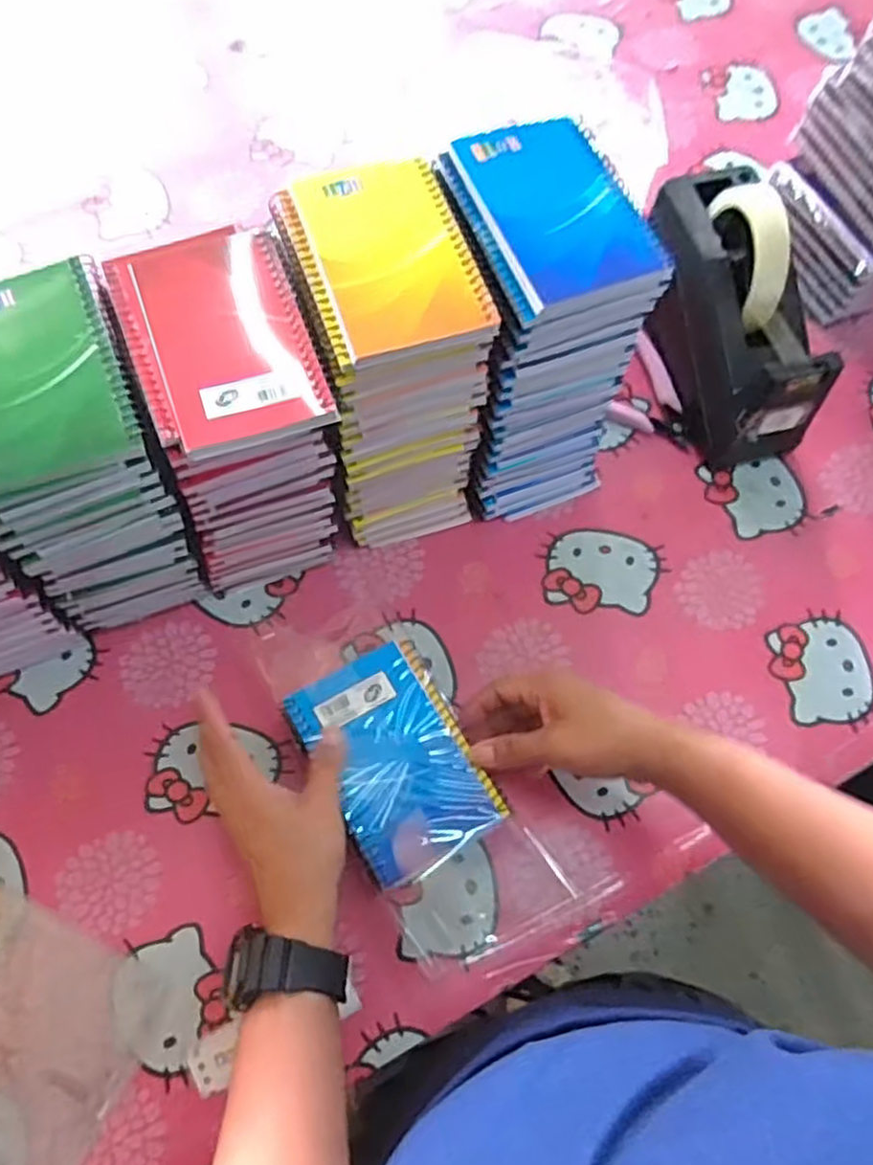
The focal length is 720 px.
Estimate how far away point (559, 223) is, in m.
0.404
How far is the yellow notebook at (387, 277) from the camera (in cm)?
39.9
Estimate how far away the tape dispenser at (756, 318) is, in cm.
55.1
